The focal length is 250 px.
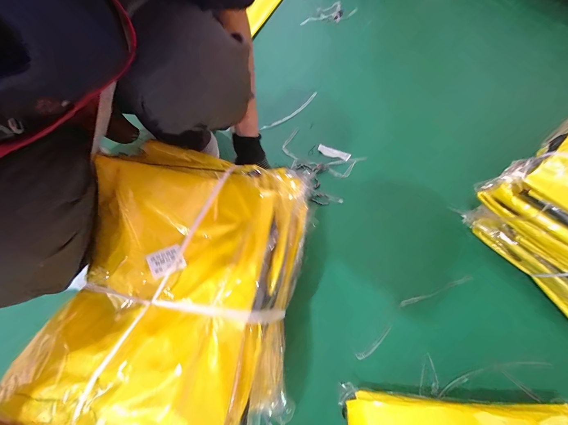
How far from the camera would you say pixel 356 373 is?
42.6cm

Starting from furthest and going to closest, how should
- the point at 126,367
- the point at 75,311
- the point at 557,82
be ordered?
the point at 557,82 → the point at 75,311 → the point at 126,367

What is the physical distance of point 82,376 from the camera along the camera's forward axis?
245 mm

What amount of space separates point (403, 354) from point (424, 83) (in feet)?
3.00

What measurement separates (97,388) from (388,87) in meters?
1.17

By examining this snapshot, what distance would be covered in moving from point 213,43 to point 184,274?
257mm

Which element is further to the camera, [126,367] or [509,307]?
[509,307]

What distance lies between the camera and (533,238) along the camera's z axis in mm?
384

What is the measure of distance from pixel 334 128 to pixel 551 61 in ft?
2.31

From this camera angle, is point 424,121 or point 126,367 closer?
point 126,367

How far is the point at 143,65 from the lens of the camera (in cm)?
25.7

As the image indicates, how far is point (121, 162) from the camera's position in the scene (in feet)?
0.99

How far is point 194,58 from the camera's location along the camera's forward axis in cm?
26.0

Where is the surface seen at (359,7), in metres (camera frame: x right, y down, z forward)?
(0.298, -0.806, 0.962)

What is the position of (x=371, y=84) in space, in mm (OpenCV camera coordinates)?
(363, -531, 1018)

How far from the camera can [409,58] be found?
91.6 centimetres

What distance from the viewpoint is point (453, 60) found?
0.82 m

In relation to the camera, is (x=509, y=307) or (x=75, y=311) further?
(x=509, y=307)

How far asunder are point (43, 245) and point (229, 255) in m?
0.17

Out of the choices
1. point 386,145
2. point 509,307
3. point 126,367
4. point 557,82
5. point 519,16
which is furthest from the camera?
point 386,145

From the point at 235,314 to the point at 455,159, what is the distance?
0.98 meters

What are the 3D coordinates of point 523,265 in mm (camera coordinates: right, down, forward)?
(436, 97, 446)

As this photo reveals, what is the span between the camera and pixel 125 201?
0.29 meters
